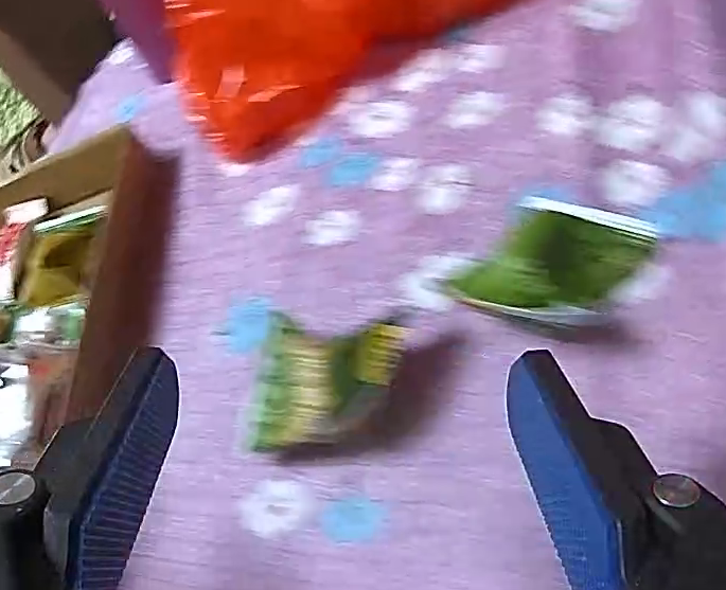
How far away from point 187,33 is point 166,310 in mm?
136

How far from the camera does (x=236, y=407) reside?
0.836 feet

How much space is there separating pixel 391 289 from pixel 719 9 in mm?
173

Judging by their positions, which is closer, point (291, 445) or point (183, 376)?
point (291, 445)

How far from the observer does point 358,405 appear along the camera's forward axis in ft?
0.662

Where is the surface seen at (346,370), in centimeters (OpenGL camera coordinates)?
(-0.5, -2.4, -20.6)

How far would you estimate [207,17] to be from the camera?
0.929 feet

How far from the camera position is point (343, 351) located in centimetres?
20.9

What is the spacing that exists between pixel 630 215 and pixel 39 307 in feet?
0.952

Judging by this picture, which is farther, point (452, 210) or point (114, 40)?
point (114, 40)

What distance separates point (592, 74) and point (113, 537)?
0.757 ft

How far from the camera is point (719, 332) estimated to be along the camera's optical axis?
0.164m

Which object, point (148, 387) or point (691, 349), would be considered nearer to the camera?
point (148, 387)

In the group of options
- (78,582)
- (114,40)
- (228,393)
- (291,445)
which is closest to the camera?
(78,582)

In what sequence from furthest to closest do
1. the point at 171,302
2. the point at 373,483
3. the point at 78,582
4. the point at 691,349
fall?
the point at 171,302
the point at 373,483
the point at 691,349
the point at 78,582

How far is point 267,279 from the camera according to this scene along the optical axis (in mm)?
282

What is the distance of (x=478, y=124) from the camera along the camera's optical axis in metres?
0.257

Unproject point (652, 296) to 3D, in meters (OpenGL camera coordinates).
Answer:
(0.089, -0.003, -0.188)

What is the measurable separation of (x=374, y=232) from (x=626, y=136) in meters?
0.106

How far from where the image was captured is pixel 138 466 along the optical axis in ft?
0.329

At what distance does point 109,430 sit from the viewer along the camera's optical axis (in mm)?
95

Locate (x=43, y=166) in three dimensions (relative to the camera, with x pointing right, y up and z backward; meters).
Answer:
(-0.205, 0.077, -0.377)

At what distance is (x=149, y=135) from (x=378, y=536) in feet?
0.980
